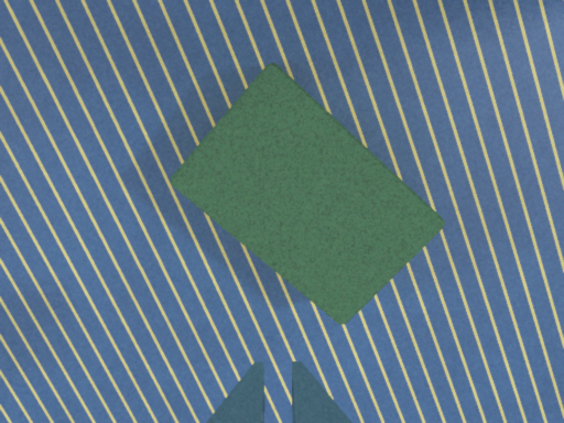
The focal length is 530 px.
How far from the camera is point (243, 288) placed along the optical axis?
26.1 centimetres

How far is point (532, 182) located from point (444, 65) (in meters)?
0.07

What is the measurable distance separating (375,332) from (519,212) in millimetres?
92

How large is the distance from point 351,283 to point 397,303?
0.173 feet

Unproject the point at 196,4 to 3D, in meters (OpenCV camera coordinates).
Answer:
(-0.037, -0.089, 0.227)

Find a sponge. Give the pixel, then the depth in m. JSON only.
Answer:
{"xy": [306, 196], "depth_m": 0.213}

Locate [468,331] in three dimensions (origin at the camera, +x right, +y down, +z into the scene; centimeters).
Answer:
(9.6, 6.1, 26.9)

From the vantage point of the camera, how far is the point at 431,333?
0.27 m

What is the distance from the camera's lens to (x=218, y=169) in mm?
209

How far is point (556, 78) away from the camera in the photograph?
0.24 m

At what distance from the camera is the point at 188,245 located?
0.26 metres

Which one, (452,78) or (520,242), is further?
(520,242)

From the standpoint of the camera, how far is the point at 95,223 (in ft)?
0.82

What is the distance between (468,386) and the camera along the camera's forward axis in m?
0.28

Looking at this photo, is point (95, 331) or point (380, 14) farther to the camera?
point (95, 331)

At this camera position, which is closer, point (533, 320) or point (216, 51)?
point (216, 51)

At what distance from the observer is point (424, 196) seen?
0.25 m

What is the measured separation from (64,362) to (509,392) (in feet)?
0.77
